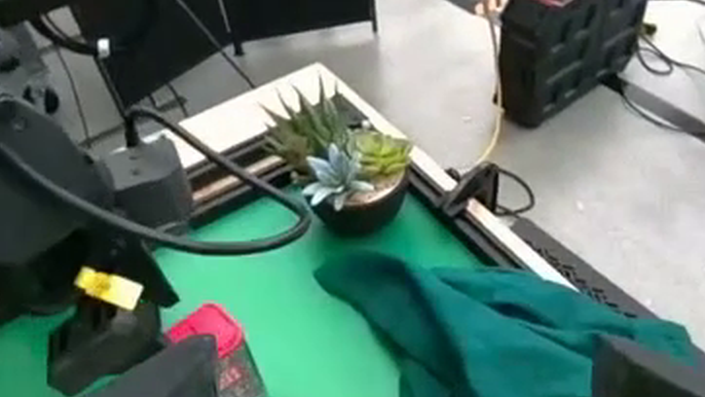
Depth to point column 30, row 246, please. about 27.4 centimetres
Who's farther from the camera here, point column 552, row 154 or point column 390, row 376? point column 552, row 154
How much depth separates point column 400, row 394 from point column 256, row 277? about 10.6 centimetres
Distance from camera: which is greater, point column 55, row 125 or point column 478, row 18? point column 478, row 18
